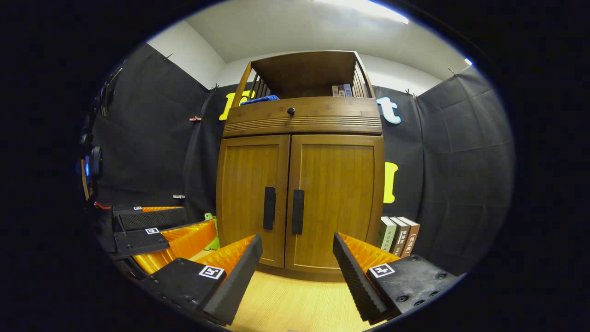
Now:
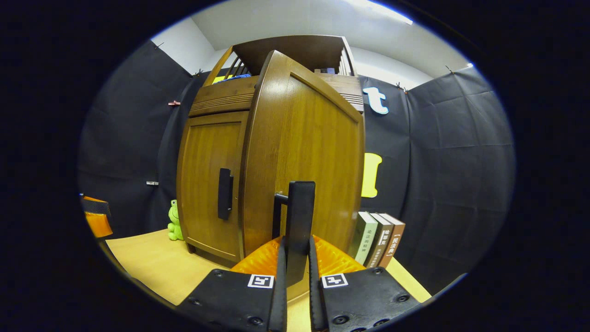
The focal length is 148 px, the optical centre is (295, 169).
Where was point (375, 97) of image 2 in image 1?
[388, 107]
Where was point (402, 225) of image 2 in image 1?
[417, 225]
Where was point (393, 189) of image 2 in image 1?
[409, 194]
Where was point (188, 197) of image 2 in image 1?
[229, 211]
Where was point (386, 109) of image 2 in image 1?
[399, 118]
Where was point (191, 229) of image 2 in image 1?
[230, 240]
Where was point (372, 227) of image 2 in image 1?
[392, 228]
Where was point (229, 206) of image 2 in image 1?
[273, 219]
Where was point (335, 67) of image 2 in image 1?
[350, 82]
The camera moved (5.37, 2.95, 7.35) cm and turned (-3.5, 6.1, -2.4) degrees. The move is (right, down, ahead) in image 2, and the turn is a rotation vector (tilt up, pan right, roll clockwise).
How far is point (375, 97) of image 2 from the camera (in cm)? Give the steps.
In image 1: (388, 107)
Lens distortion: too large to triangulate
Depth ≈ 91.0 cm
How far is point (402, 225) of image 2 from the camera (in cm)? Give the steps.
In image 1: (417, 225)
Lens distortion: too large to triangulate
Depth ≈ 35.1 cm
